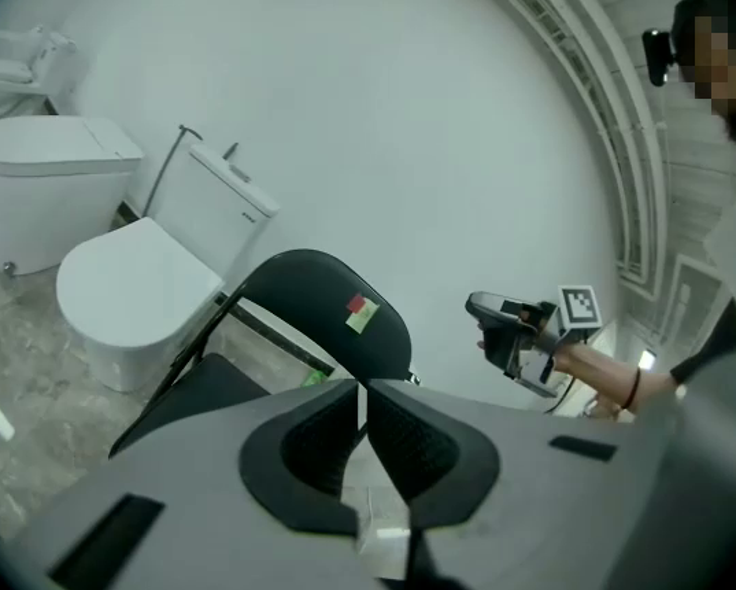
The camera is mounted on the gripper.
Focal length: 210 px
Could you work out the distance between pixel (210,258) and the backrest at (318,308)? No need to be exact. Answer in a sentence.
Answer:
Going straight from pixel (210,258) to the backrest at (318,308) covers 49 cm.
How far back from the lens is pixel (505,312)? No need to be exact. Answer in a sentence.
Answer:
Pixel (505,312) lies at roughly 28 cm from the camera.
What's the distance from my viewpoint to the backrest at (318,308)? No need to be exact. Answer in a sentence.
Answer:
The estimated depth of the backrest at (318,308) from the camera is 46 cm.
